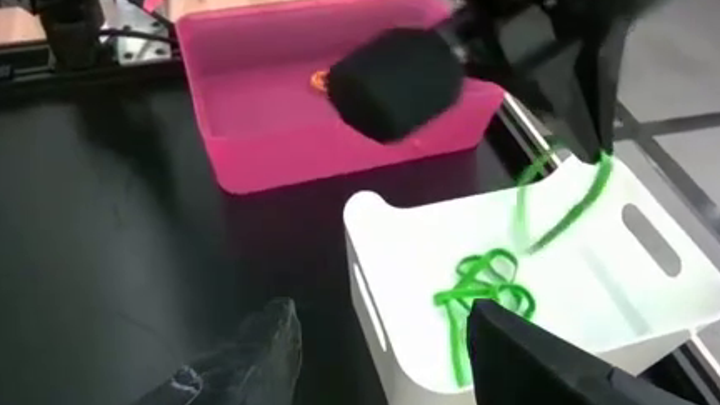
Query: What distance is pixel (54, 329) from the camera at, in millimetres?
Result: Roughly 347 mm
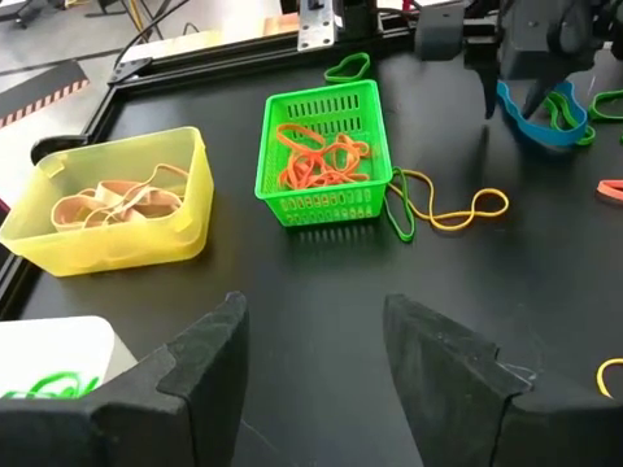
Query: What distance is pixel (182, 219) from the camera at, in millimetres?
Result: Roughly 353 mm
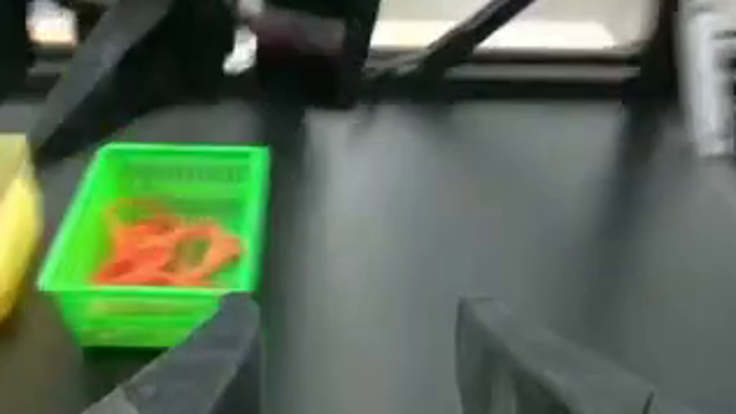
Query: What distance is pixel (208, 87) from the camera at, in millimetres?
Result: Roughly 246 mm
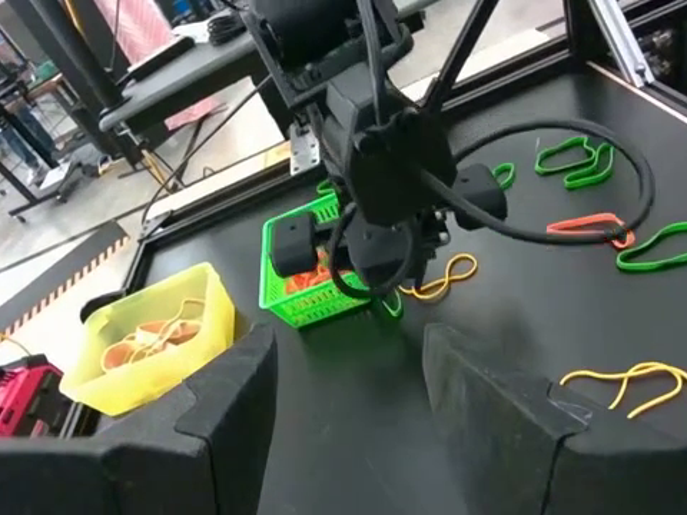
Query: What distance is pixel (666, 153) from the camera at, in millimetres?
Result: Roughly 471 mm
